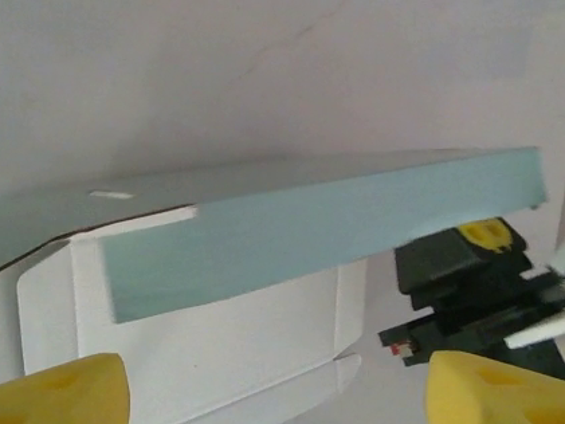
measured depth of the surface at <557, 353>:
27.7 centimeters
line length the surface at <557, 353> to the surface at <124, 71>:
27.5 centimeters
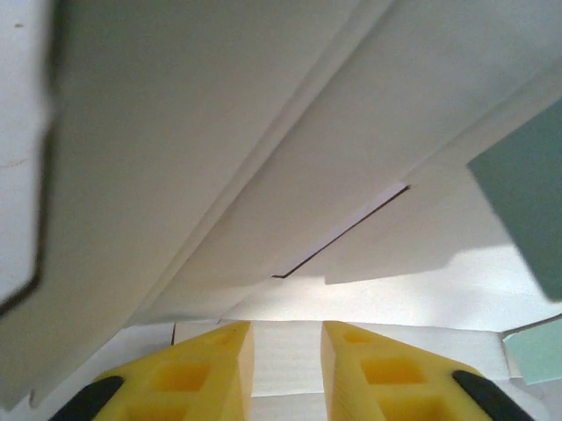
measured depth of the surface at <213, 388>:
6.1 centimeters
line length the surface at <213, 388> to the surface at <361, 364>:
2.9 centimeters
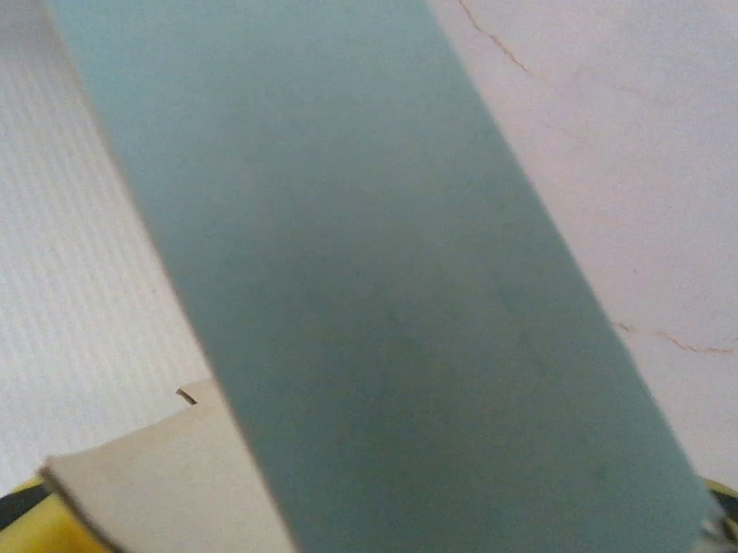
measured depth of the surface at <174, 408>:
15.5 centimeters
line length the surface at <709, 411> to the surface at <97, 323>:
23.6 centimeters
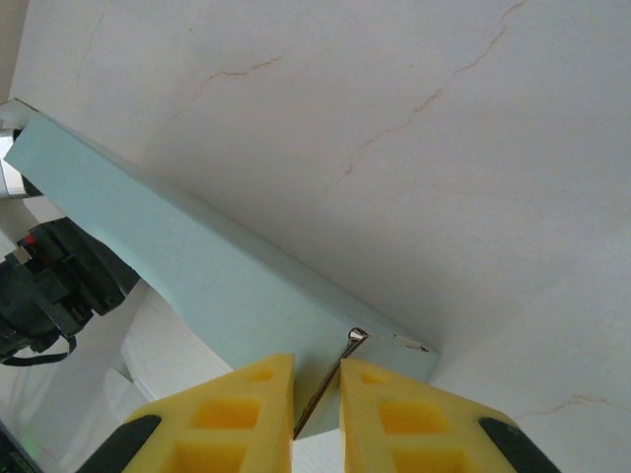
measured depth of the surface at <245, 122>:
29.1 centimeters
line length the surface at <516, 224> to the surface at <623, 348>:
6.8 centimeters
